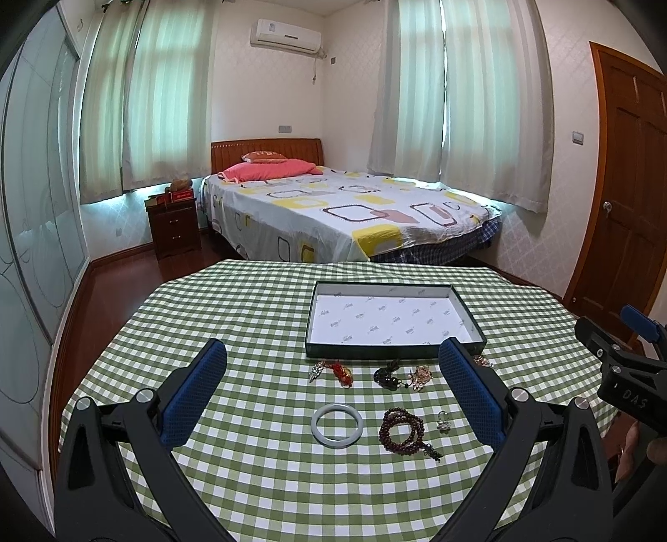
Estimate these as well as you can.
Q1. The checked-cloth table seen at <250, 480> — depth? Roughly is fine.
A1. 217 mm

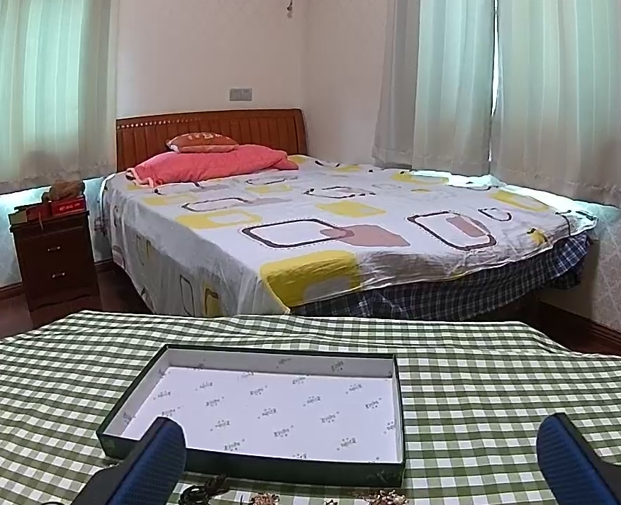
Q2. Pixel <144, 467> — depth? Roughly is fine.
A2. 86 mm

